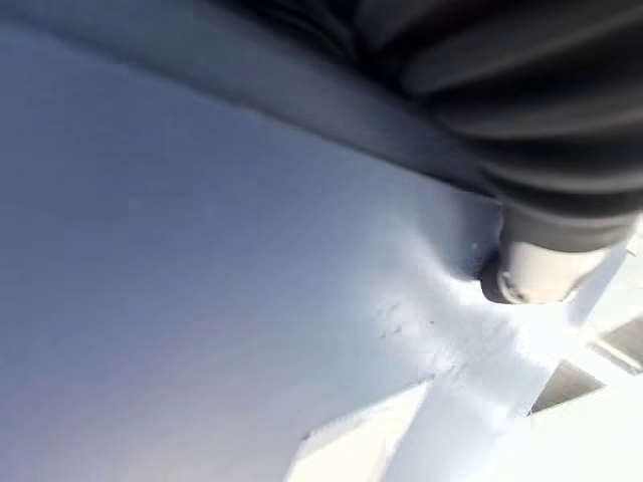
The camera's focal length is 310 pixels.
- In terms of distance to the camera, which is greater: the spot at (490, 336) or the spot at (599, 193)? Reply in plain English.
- I'd go with the spot at (490, 336).
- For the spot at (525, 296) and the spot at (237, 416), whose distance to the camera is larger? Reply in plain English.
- The spot at (525, 296) is further away.
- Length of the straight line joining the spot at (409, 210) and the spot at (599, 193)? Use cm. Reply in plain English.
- I'd say 4.1 cm.
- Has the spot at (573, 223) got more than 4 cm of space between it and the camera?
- Yes.
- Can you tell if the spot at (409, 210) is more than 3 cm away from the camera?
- Yes.
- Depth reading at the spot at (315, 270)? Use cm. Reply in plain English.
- Estimated at 6.2 cm.
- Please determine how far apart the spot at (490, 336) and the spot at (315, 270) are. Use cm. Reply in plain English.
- It comes to 10.4 cm.
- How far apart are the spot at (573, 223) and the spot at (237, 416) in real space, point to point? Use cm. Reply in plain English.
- It's about 8.9 cm.
